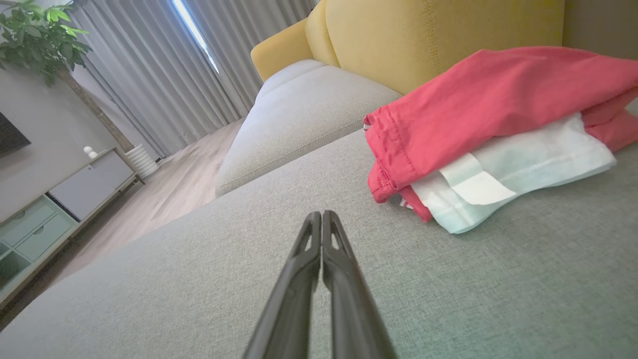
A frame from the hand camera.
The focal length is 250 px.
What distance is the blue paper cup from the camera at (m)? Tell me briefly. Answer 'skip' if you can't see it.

skip

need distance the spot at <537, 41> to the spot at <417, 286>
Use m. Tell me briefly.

As the crow flies, the spot at <537, 41> to the spot at <417, 286> is 0.62m.

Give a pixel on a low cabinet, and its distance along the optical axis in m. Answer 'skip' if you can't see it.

<90, 180>, 2.15m

